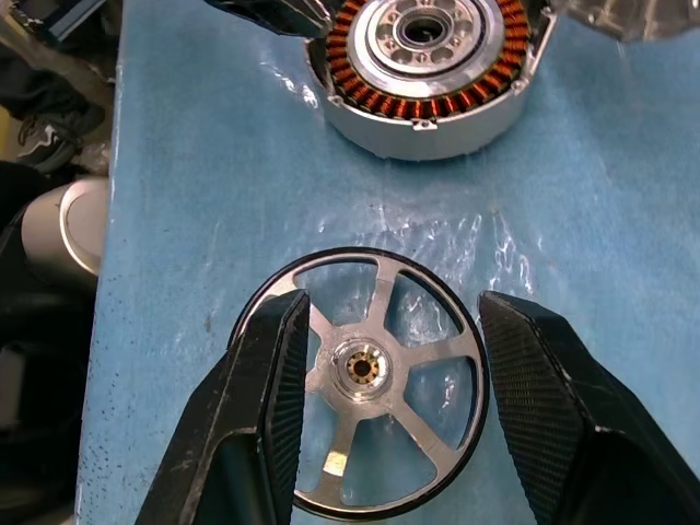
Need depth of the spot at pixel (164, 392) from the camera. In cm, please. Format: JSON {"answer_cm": 17.1}
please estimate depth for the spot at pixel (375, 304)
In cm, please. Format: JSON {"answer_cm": 14.4}
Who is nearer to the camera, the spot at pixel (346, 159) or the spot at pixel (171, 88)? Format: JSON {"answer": "spot at pixel (346, 159)"}
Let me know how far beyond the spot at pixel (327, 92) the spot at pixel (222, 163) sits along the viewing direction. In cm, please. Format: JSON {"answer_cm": 3.6}
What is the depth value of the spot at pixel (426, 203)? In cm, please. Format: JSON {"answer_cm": 17.4}
